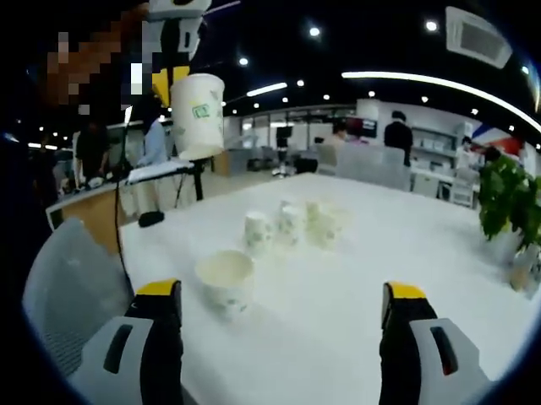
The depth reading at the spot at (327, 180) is 1.06 m.
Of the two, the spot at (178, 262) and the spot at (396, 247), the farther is the spot at (396, 247).
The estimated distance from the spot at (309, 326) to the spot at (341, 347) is 0.05 m.
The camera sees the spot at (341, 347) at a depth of 0.16 m.
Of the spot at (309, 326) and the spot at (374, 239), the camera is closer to the spot at (309, 326).
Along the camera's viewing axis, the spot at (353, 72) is 2.50 m out.
